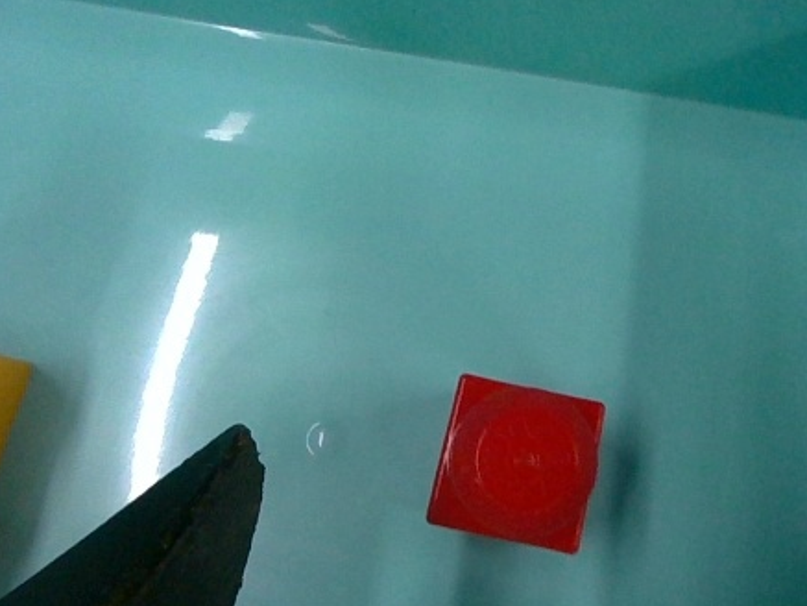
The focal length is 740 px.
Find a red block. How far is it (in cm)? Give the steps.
Location: (517, 464)
Edge pixels: (443, 447), (593, 479)
Size in the image = sqrt((593 - 443)**2 + (479 - 447)**2) = 153 px
True size ~ 2.9 cm
Distance = focal length * true size / size in the image = 740 * 2.9 / 153 = 14.0 cm
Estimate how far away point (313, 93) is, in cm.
19.4
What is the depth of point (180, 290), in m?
0.182
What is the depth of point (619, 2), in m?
0.158
